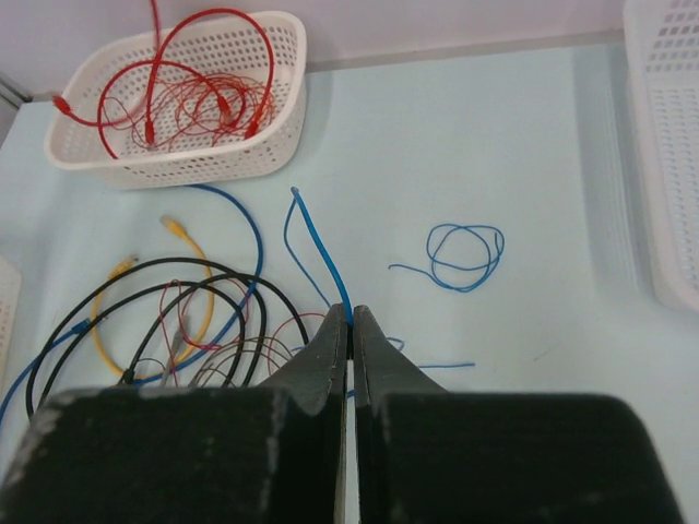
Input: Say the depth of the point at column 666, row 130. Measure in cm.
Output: About 46.7 cm
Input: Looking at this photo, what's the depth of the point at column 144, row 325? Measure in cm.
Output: About 52.4 cm
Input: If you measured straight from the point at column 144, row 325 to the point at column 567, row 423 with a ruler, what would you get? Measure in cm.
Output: About 56.6 cm
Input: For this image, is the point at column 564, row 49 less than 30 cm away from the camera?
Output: No
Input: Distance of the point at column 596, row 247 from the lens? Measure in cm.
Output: About 43.9 cm
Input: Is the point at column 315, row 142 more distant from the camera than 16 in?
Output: Yes
